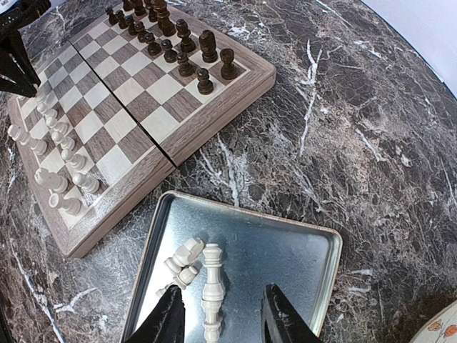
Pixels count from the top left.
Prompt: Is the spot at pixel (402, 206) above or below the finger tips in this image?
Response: above

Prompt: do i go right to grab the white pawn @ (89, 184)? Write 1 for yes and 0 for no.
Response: 0

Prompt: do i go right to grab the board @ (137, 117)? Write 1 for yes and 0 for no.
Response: 0

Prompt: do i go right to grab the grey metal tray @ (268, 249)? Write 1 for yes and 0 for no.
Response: 1

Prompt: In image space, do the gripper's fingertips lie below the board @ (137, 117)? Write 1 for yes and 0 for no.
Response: 1

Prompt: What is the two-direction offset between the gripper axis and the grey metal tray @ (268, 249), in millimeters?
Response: 40 millimeters right; 63 millimeters down

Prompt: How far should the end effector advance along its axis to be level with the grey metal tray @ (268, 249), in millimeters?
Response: about 94 millimeters

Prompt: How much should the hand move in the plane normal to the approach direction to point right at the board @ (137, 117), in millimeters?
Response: 86 millimeters left; 37 millimeters up

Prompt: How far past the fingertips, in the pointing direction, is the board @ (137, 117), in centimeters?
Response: about 17.0 centimeters

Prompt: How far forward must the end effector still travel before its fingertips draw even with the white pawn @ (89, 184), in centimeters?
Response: about 11.5 centimeters

